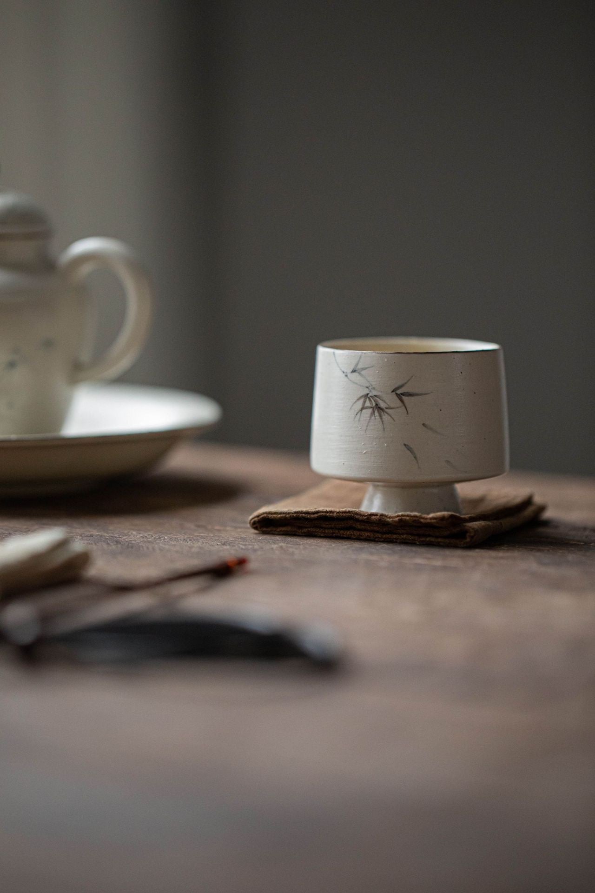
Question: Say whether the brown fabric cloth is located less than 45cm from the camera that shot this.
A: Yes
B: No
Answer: B: No

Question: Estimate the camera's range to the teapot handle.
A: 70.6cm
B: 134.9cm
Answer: A: 70.6cm

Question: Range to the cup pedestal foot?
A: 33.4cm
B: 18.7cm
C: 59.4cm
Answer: C: 59.4cm

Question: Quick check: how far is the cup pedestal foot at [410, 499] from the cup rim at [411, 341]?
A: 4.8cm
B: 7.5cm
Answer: B: 7.5cm

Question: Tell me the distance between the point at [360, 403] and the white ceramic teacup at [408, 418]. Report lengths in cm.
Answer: 1.8cm.

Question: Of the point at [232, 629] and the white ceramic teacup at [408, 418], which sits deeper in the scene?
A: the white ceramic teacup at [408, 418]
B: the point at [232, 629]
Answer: A: the white ceramic teacup at [408, 418]

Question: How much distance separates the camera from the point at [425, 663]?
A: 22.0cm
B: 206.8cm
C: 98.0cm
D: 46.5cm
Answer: D: 46.5cm

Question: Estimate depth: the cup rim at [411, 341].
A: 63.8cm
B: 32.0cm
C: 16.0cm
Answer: A: 63.8cm

